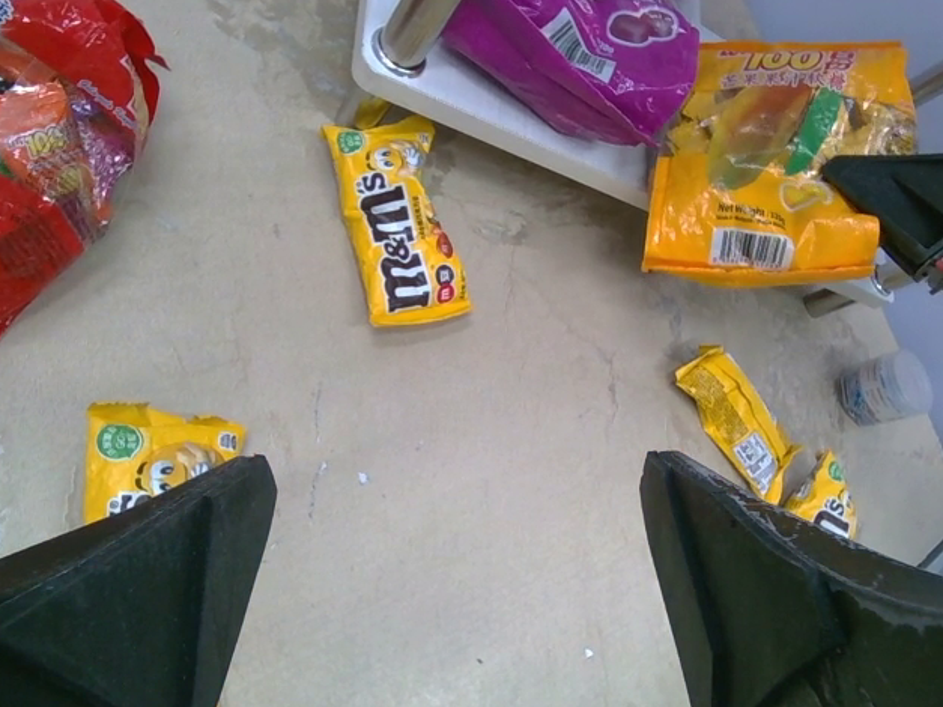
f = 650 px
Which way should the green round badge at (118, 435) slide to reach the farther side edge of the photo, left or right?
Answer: Right
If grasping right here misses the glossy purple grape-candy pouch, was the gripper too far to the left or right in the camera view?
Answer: Left
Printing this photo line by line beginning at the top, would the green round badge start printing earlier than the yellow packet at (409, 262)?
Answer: No
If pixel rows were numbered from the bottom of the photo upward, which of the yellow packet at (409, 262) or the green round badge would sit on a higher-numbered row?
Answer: The yellow packet
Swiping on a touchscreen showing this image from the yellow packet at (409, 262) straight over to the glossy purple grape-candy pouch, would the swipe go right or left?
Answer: Right
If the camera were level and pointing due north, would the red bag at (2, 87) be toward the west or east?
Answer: West
